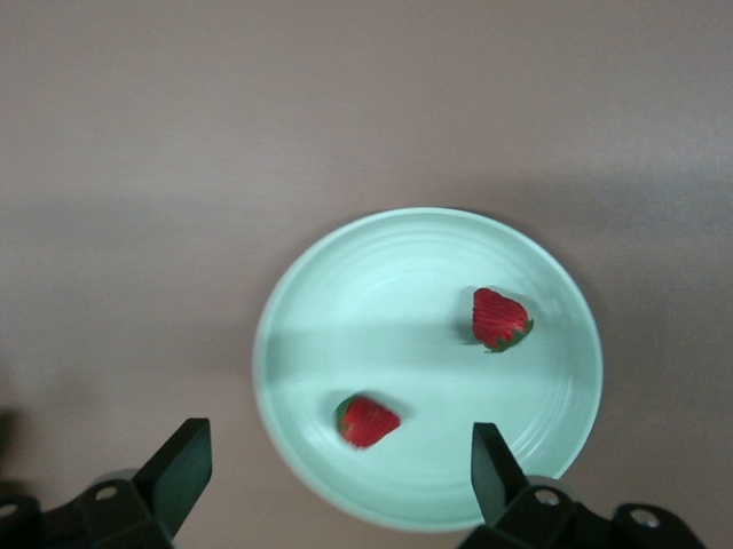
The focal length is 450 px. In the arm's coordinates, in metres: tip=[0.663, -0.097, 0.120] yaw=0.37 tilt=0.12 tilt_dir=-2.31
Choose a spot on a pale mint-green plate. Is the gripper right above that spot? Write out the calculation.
Pale mint-green plate: pixel (368, 315)
Where the gripper would land: (373, 352)
Gap right in the picture ≈ -0.003 m
Gap up in the picture ≈ 0.024 m
Picture right, in the arm's axes = (cos(yaw), sin(yaw)) = (cos(0.37), sin(0.37)) = (0.932, 0.362)
Picture up, in the arm's axes = (-sin(yaw), cos(yaw)) = (-0.362, 0.932)
Move = gap right × picture right + gap up × picture up = -0.003 × (0.932, 0.362) + 0.024 × (-0.362, 0.932) = (-0.011, 0.021) m
New position = tip + move = (0.663, -0.097) + (-0.011, 0.021) = (0.652, -0.076) m
Distance to move = √((-0.011)² + 0.021²) = 0.024 m
Lined up (within 0.02 m)? 0.024 ≥ 0.02, so no
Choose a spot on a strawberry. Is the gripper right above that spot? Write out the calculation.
Strawberry: pixel (502, 323)
Where the gripper would land: (373, 352)
Gap right in the picture ≈ 0.074 m
Gap up in the picture ≈ 0.024 m
Picture right, in the arm's axes = (cos(yaw), sin(yaw)) = (cos(0.37), sin(0.37)) = (0.932, 0.362)
Picture up, in the arm's axes = (-sin(yaw), cos(yaw)) = (-0.362, 0.932)
Move = gap right × picture right + gap up × picture up = 0.074 × (0.932, 0.362) + 0.024 × (-0.362, 0.932) = (0.060, 0.049) m
New position = tip + move = (0.663, -0.097) + (0.060, 0.049) = (0.723, -0.048) m
Distance to move = √(0.060² + 0.049²) = 0.077 m
Lined up (within 0.02 m)? 0.077 ≥ 0.02, so no
